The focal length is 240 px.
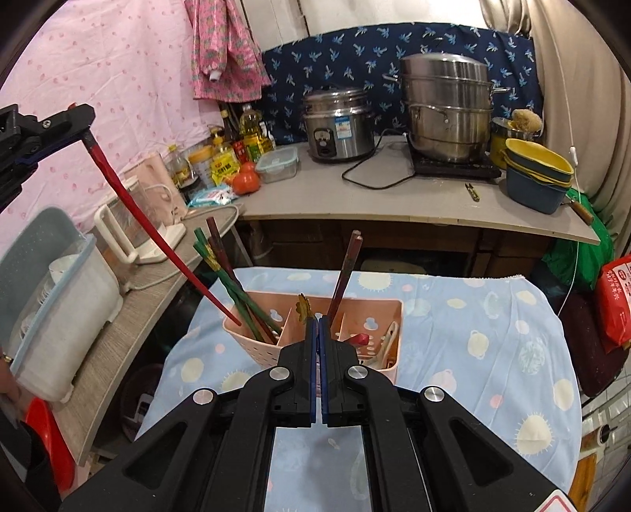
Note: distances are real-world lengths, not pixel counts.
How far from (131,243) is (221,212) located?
27.5 cm

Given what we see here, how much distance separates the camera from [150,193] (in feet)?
1.875

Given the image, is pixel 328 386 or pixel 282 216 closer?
pixel 328 386

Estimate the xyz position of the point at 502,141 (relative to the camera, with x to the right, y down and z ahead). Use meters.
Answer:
(0.620, -0.413, 0.564)

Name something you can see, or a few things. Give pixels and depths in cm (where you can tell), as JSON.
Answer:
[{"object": "steamer pot", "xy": [450, 106], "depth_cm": 46.6}, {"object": "covered dish box", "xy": [59, 307]}, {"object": "basket", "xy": [389, 311], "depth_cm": 24.1}, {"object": "rice cooker", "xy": [339, 126], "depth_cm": 69.7}, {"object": "red chopstick", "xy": [164, 245]}, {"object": "light blue patterned cloth", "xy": [473, 335], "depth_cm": 29.7}]

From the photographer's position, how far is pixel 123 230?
1.627 feet

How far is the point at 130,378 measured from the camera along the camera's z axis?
56.7cm

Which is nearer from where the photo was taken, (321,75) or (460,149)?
(460,149)

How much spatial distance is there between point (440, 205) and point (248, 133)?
2.464ft

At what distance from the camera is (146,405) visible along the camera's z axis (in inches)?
20.45

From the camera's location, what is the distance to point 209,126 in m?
0.892

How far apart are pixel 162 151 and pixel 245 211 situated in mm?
478

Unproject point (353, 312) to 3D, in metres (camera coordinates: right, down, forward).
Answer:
(0.039, 0.050, 0.255)

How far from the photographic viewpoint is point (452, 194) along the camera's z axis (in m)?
0.552

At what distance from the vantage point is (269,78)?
853mm

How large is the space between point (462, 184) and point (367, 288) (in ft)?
1.478

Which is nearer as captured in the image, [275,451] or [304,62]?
[275,451]

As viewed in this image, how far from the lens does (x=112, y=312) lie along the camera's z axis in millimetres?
415
